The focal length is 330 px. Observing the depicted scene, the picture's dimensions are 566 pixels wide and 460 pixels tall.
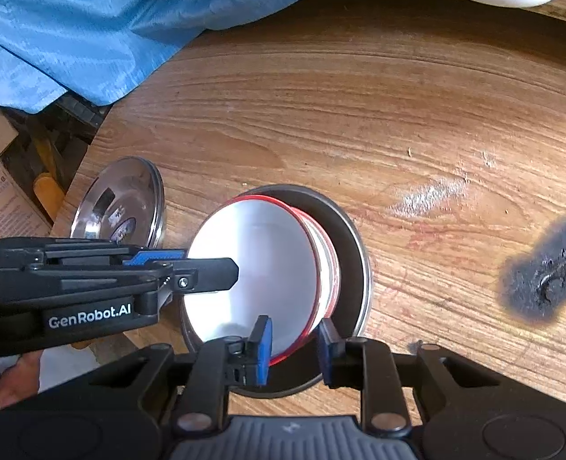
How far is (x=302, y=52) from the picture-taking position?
0.307 meters

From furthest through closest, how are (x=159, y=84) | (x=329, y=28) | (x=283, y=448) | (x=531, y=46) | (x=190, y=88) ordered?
(x=159, y=84) → (x=190, y=88) → (x=329, y=28) → (x=531, y=46) → (x=283, y=448)

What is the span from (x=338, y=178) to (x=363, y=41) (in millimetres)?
152

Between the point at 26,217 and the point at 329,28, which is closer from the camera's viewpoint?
the point at 329,28

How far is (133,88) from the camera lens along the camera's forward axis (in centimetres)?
44.4

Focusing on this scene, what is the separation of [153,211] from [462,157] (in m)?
0.251

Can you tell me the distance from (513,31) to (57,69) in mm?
553

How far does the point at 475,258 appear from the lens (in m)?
0.181

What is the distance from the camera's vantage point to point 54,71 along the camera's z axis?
1.155 ft

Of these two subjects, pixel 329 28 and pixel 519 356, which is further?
pixel 329 28

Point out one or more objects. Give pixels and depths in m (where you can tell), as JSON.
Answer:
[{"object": "top bowl", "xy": [251, 270], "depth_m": 0.165}, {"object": "steel plate", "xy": [354, 257]}]

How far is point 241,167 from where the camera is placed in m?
0.289

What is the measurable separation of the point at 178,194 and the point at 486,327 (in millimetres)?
287

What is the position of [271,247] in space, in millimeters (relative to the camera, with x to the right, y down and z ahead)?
(-5, 9, 159)

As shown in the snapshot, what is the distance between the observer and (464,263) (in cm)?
18.3

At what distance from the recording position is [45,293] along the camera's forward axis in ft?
0.287

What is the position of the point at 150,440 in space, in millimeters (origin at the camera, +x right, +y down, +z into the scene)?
(-24, 37, 46)

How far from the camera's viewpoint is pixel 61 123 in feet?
2.175
